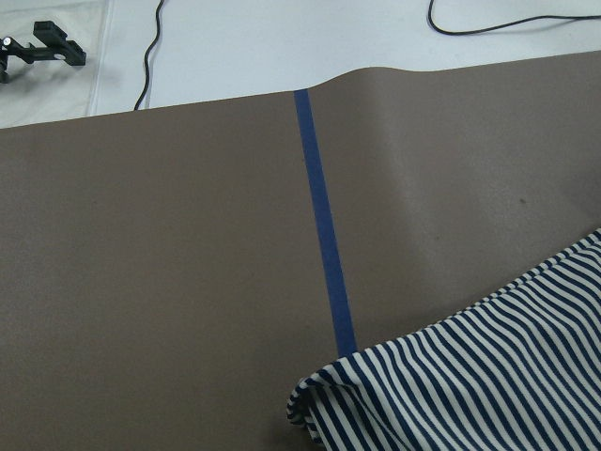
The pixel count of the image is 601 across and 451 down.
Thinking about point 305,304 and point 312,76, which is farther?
point 312,76

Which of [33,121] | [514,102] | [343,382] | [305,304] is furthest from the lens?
[33,121]

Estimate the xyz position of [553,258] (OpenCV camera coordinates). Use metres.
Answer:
(0.142, 0.017, 0.246)

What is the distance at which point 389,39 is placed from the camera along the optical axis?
1.634 feet

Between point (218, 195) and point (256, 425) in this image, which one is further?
point (218, 195)

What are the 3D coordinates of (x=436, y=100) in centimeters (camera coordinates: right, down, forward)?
(9.5, -9.0, 30.8)

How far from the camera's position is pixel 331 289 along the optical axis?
24.5 centimetres

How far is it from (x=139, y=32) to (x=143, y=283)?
390 millimetres

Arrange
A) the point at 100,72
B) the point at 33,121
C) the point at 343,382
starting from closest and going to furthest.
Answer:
the point at 343,382 → the point at 33,121 → the point at 100,72

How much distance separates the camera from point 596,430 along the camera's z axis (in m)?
0.201

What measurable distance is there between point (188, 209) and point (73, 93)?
301 mm

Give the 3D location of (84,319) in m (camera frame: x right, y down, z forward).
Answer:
(-0.121, 0.052, 0.245)

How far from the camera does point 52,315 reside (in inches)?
9.75

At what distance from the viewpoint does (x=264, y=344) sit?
9.18 inches

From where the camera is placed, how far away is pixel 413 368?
20.9 centimetres

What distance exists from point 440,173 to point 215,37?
355 mm

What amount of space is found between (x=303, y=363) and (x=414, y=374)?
5.6 centimetres

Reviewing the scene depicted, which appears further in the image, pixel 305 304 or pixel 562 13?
pixel 562 13

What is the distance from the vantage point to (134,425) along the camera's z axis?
0.714 feet

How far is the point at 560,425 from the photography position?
0.202 metres

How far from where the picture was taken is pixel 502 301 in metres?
0.232

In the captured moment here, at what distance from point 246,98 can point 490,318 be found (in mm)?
218

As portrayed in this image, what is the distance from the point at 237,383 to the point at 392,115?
0.658 feet
